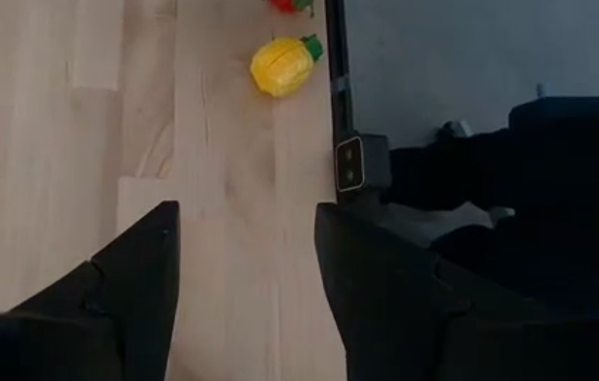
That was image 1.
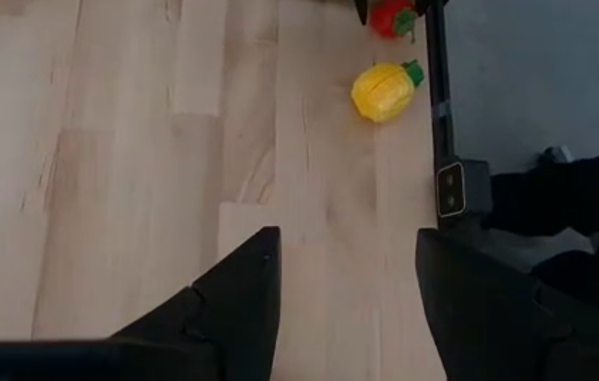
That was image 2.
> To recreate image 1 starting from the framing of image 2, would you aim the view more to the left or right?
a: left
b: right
b
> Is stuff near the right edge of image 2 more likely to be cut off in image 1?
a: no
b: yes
a
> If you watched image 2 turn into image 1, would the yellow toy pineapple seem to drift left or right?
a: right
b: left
b
